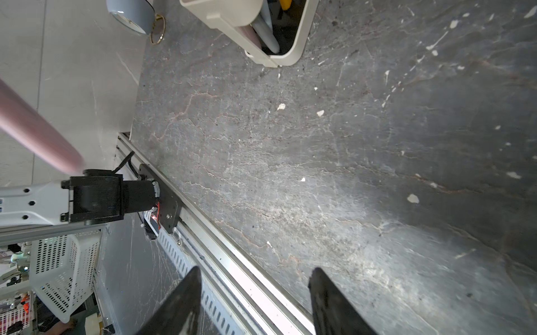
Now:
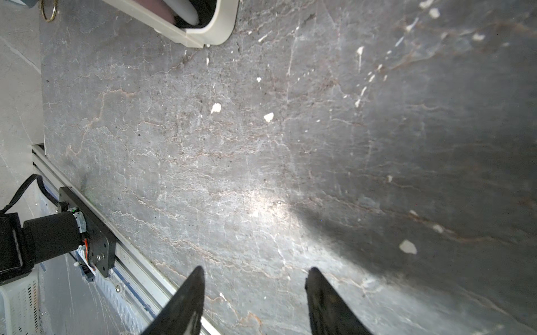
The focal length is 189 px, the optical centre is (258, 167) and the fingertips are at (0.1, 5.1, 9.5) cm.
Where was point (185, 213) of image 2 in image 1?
[246, 181]
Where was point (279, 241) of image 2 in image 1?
[320, 198]
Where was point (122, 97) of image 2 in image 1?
[207, 98]
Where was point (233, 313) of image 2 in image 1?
[276, 256]
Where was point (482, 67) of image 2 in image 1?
[463, 84]
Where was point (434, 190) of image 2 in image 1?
[431, 159]
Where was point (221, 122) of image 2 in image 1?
[284, 116]
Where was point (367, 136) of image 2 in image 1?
[388, 125]
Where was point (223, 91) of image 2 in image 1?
[288, 95]
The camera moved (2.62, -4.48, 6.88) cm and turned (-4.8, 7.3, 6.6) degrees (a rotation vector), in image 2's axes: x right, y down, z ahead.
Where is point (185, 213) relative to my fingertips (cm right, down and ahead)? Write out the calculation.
Match in image 1: (246, 181)
Lens distortion: small
With the camera's turn undone = (246, 181) rotated by (4.8, -7.3, -6.6) degrees = (222, 168)
Shift in y = 168 - 213 = -45 px
Pixels from centre = 168 - 167 = 1 px
Depth = (focal length * move down - pixels from centre * move ahead) / shift = (189 * (-4.48) - 1 * 6.88) / (-45) = (-846.72 - 6.88) / (-45) = -853.6 / (-45) = 19.0 cm
Right of the camera ~ -7.4 cm
Down from the camera ~ 4.3 cm
From the fingertips = (right, down, depth) - fingertips = (-7.4, 4.3, 19.0) - (0.1, 5.1, 9.5) = (-7.5, -0.8, 9.5) cm
If I closed now, would that point be between the fingertips? no
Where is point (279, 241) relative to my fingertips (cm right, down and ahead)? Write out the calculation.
Match in image 1: (320, 198)
Lens distortion: small
With the camera's turn undone = (320, 198) rotated by (4.8, -7.3, -6.6) degrees = (296, 176)
Shift in y = 176 - 241 = -65 px
Pixels from centre = 176 - 167 = 9 px
Depth = (focal length * move down - pixels from centre * move ahead) / shift = (189 * (-4.48) - 9 * 6.88) / (-65) = (-846.72 - 61.92) / (-65) = -908.64 / (-65) = 14.0 cm
Right of the camera ~ 1.6 cm
Down from the camera ~ 5.1 cm
From the fingertips = (right, down, depth) - fingertips = (1.6, 5.1, 14.0) - (0.1, 5.1, 9.5) = (1.5, 0.0, 4.5) cm
If I closed now, would that point be between the fingertips? no
